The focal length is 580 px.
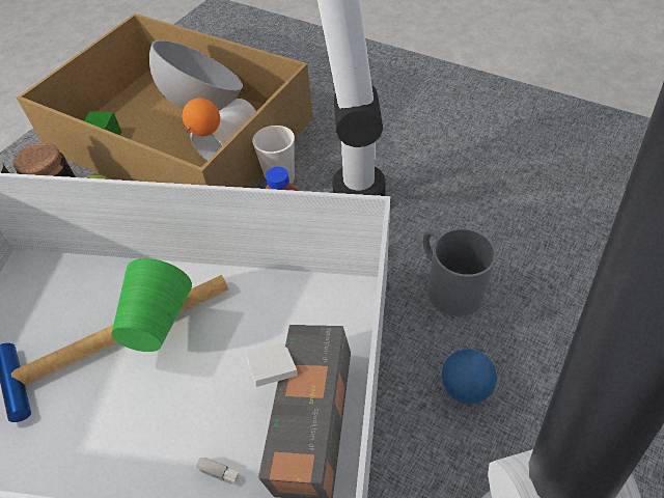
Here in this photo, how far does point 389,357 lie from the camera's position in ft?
2.538

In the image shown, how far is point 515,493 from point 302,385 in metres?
0.284

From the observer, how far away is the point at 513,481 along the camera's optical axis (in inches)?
17.97

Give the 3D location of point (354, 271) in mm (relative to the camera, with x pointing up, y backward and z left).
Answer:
(-33, -847, -33)

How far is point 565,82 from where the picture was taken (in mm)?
2624

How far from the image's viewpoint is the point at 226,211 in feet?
2.553

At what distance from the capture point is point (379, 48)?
1.232 metres

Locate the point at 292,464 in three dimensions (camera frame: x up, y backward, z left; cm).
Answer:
(-23.1, -61.7, 4.3)

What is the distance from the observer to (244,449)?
700mm

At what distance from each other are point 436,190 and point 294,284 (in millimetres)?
297

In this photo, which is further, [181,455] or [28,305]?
[28,305]

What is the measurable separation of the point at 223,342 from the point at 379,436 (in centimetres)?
24.7

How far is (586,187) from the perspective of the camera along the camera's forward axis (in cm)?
95.0

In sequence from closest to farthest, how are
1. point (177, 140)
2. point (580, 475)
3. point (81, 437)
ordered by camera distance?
point (580, 475)
point (81, 437)
point (177, 140)

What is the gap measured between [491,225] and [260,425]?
467mm

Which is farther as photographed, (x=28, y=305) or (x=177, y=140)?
(x=177, y=140)

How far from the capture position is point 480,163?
99.7cm
